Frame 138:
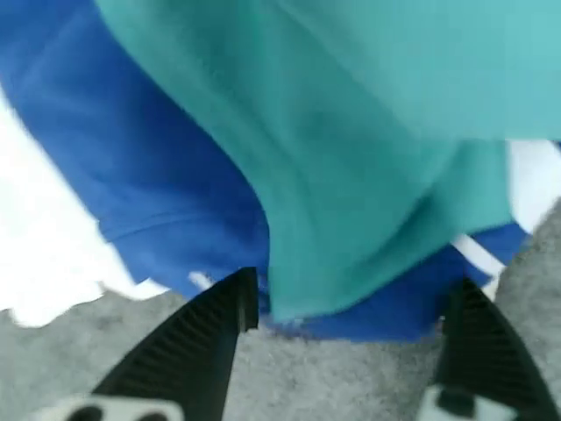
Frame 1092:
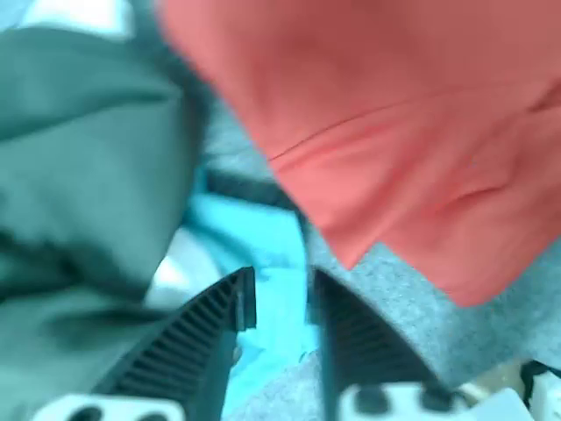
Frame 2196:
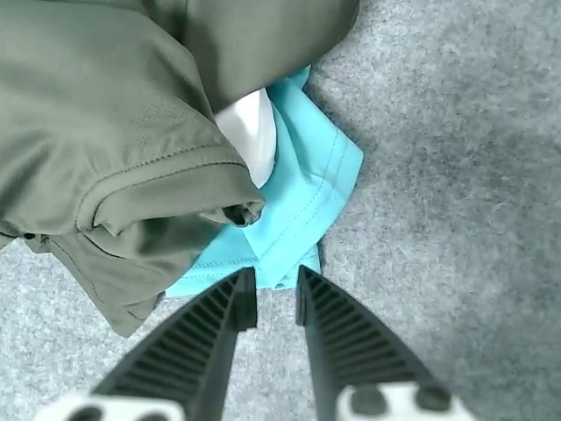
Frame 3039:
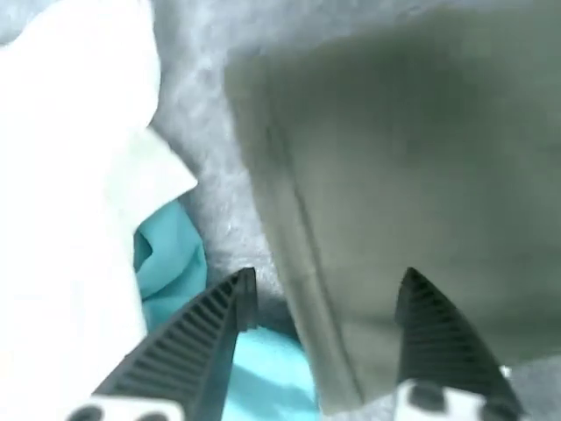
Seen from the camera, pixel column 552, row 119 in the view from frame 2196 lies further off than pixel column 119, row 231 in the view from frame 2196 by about 1 in.
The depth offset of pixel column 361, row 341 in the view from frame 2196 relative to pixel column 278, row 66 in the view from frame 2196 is -3 in.
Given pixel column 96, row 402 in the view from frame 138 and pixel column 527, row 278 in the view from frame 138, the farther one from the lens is pixel column 527, row 278 in the view from frame 138.
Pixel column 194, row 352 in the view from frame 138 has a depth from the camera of 4 in.
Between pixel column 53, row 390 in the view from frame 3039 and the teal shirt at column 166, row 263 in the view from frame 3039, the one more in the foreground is pixel column 53, row 390 in the view from frame 3039.
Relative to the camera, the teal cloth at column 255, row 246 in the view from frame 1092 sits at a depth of 8 in.
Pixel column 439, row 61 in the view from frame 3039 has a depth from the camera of 6 in.
